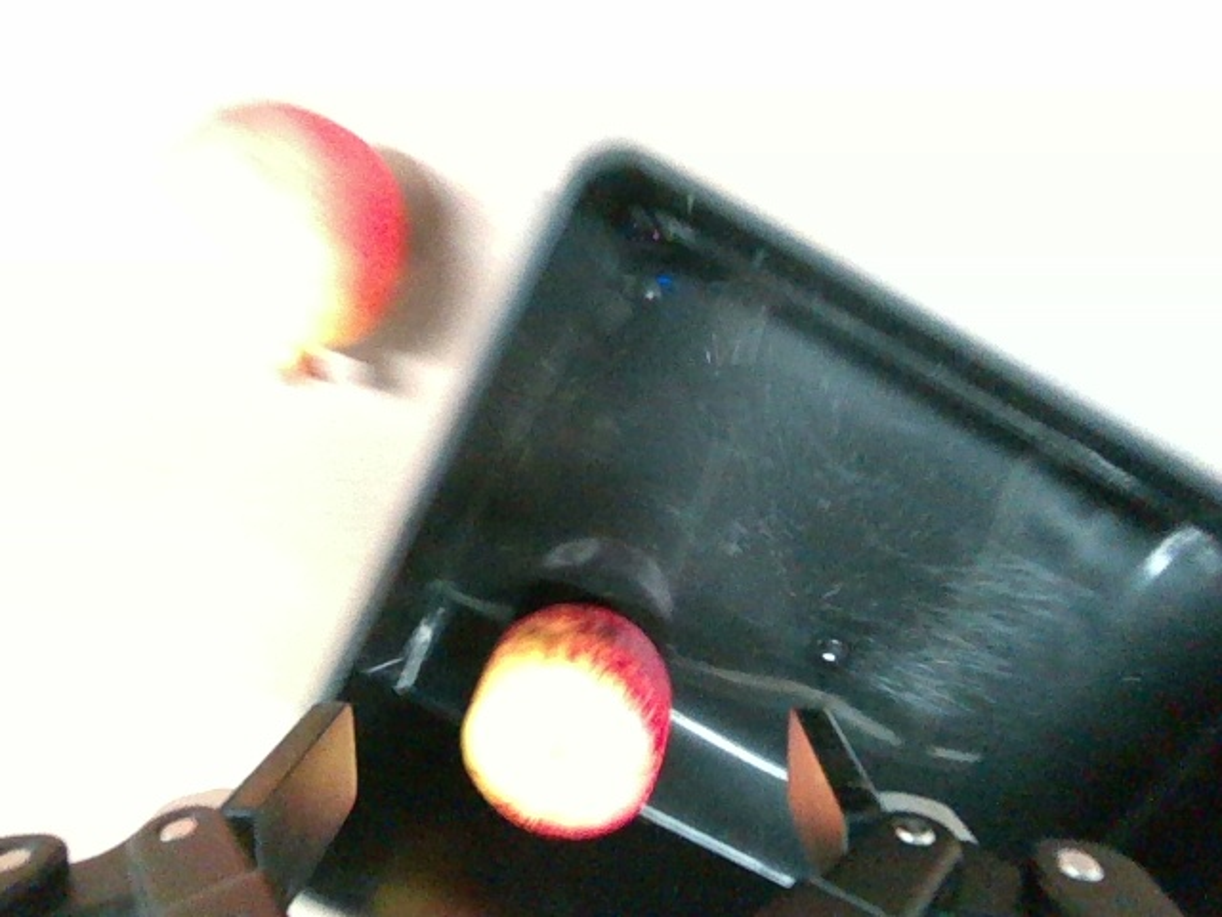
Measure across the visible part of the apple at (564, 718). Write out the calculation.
Real size ~ 6.9 cm
Endpoints: (475, 688), (665, 752)
Apparent size = sqrt((665 - 475)**2 + (752 - 688)**2) = 200 px
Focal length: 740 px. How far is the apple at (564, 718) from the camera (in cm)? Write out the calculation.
Distance from the camera = focal length * real size / apparent size = 740 * 6.9 / 200 = 25.5 cm
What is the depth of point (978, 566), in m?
0.285
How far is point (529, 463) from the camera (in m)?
0.289
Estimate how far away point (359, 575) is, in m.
0.312
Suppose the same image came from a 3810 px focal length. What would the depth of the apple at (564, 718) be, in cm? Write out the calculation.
Distance from the camera = focal length * real size / apparent size = 3810 * 6.9 / 200 = 131.4 cm
